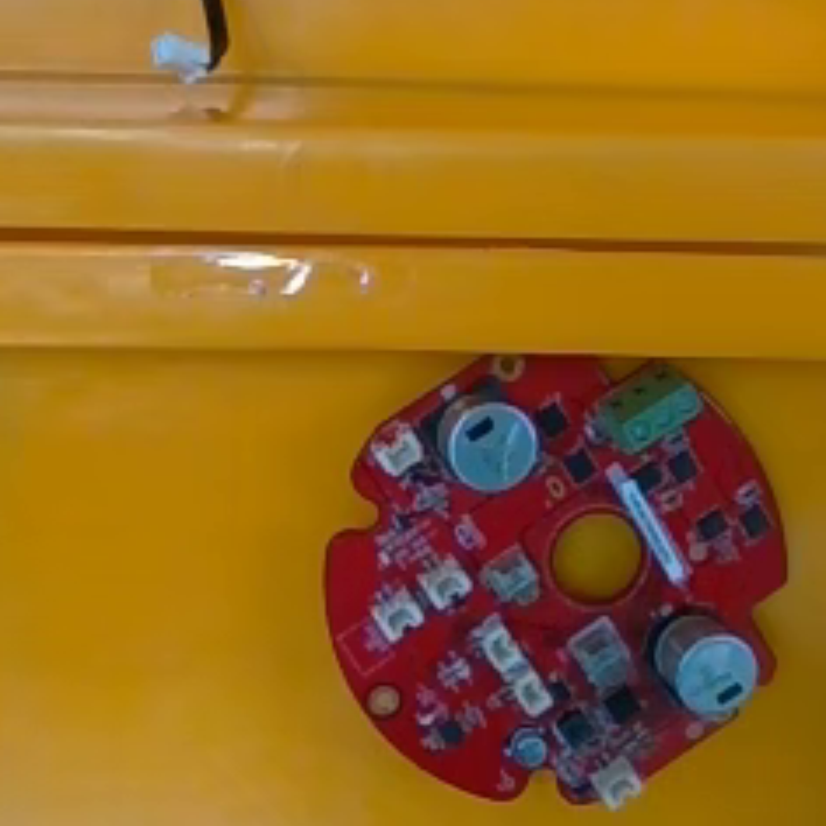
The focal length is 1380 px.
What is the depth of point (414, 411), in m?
0.258
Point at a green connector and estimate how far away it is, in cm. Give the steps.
Position in the image: (645, 407)
Endpoints: (606, 435), (687, 381)
Apparent span = sqrt((687 - 606)^2 + (435 - 381)^2) = 97 px
True span: about 1.8 cm
Distance from the camera = focal length * true span / apparent span = 1380 * 1.8 / 97 = 25.6 cm
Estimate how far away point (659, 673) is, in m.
0.270
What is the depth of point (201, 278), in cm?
19.6
